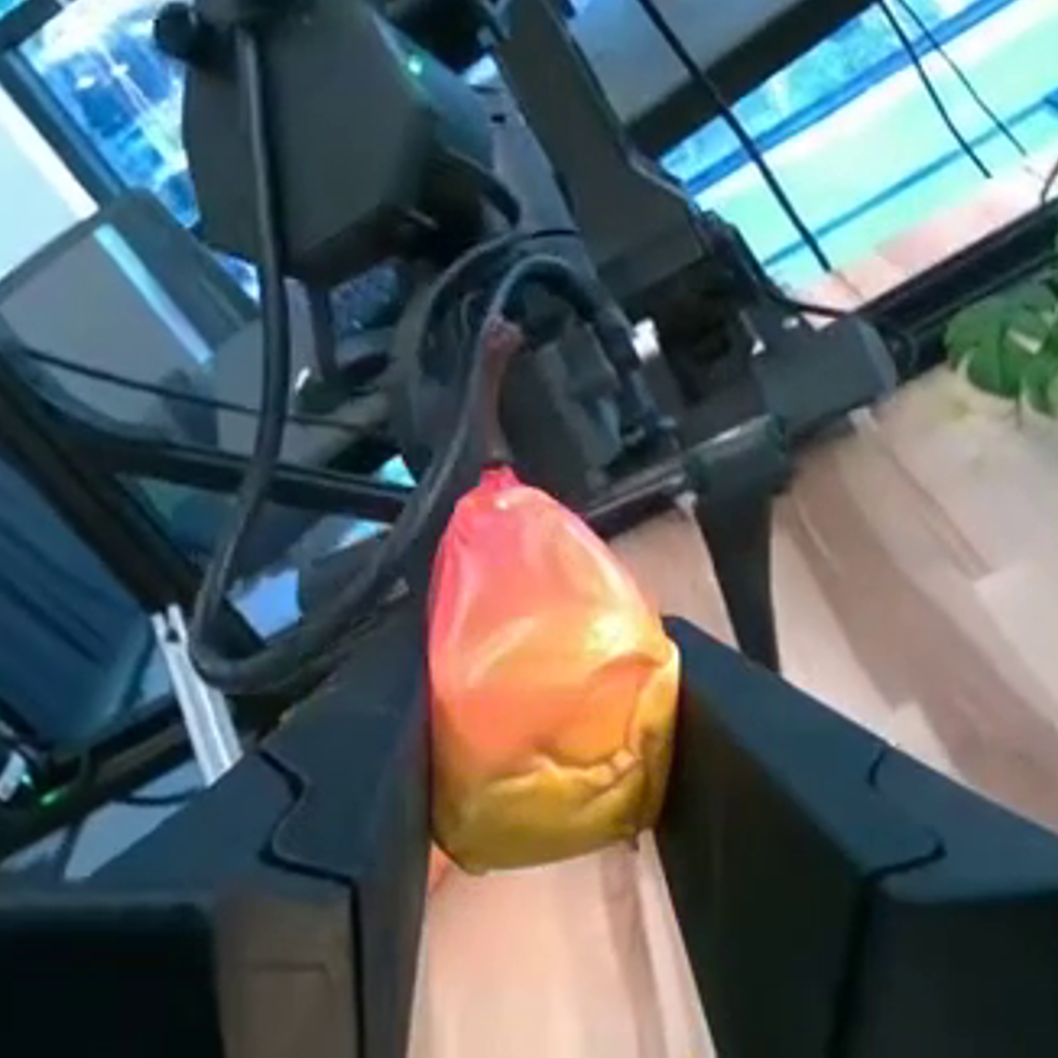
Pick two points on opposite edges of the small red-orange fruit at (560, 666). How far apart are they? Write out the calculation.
Real size ≈ 2.2 cm
Edges: (430, 672), (679, 662)
Apparent size = √((679 − 430)² + (672 − 662)²) = 249 px
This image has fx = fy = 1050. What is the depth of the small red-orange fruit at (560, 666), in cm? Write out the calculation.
Distance = focal length × real size / apparent size = 1050 × 2.2 / 249 = 9.3 cm
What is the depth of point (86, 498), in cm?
63.1
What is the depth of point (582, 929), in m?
0.431
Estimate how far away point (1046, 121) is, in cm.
261.7
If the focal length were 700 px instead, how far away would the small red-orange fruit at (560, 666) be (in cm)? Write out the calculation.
Distance = focal length × real size / apparent size = 700 × 2.2 / 249 = 6.2 cm
